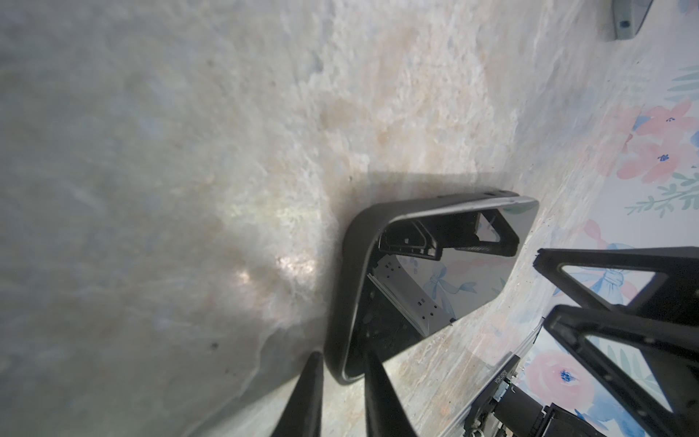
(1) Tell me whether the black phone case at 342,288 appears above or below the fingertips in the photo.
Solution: above
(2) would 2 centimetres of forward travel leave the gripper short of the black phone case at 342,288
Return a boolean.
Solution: false
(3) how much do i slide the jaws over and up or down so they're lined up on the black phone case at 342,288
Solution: 0.1 centimetres to the right and 2.9 centimetres up
